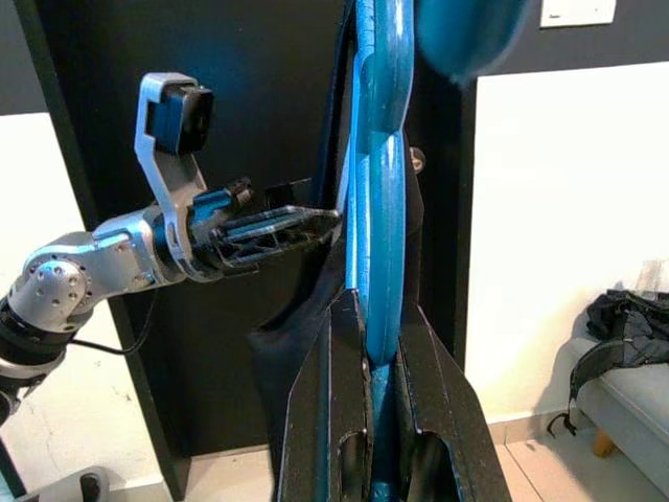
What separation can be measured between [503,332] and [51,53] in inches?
44.10

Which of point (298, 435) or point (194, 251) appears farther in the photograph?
point (194, 251)

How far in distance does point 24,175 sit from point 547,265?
3.768ft

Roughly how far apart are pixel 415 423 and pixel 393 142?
0.151ft

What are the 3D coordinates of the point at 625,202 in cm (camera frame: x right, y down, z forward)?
(69.9, -10.0, 100.7)

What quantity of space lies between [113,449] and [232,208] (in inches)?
40.76

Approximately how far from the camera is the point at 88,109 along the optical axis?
796mm

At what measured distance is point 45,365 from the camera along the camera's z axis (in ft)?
1.138

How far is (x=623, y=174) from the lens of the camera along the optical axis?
98.5 cm

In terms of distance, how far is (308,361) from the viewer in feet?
0.249

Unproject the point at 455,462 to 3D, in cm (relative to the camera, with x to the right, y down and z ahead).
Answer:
(1.8, 3.2, 6.1)

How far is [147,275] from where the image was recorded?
31.4 cm

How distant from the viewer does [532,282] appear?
105.0 cm

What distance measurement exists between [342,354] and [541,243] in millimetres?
1071

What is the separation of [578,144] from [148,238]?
968 mm

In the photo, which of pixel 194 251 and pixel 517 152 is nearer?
pixel 194 251

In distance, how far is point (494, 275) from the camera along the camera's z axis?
3.399 ft

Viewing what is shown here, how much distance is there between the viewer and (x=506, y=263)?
1028 mm

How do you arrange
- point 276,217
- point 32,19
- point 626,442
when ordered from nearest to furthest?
1. point 276,217
2. point 32,19
3. point 626,442

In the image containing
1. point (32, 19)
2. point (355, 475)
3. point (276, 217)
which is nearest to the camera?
point (355, 475)

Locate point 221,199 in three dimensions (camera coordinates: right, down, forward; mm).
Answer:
(-76, -31, 286)

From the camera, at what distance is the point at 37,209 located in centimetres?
81.8

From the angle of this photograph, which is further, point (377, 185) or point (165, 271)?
point (165, 271)
